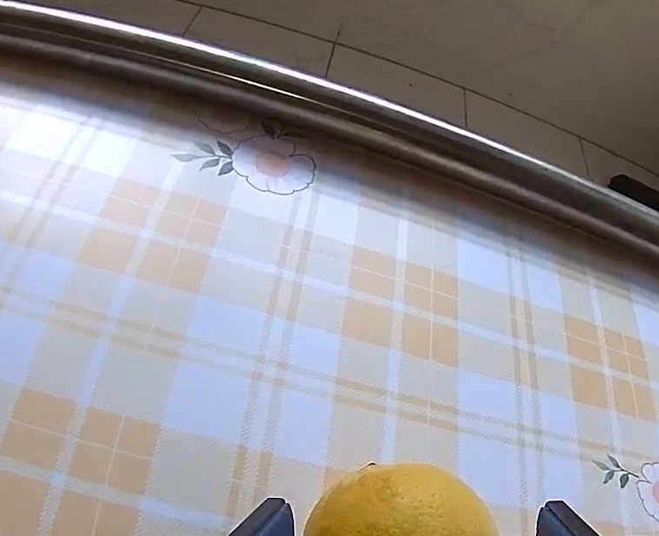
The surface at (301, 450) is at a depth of 8.3 inches.
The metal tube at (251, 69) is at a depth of 11.8 inches.
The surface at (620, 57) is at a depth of 49.1 inches.
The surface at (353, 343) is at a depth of 9.7 inches.
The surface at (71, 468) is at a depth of 7.2 inches.
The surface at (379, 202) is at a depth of 11.9 inches.
